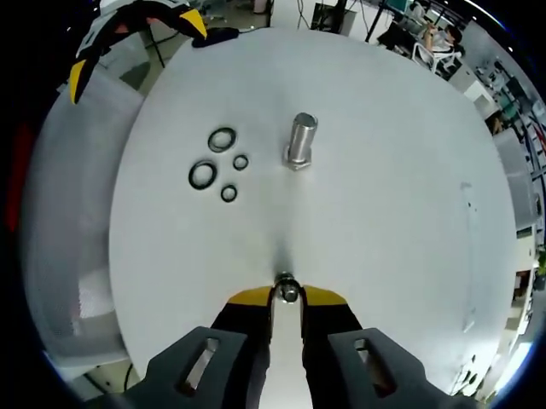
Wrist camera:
Q: What's the camera's distance to the large silver bolt in cm? No need to be exact. Number only.
A: 14
Q: Give your best guess for how wide the large silver bolt is. (in cm) No need to be exact. Number only.
A: 2
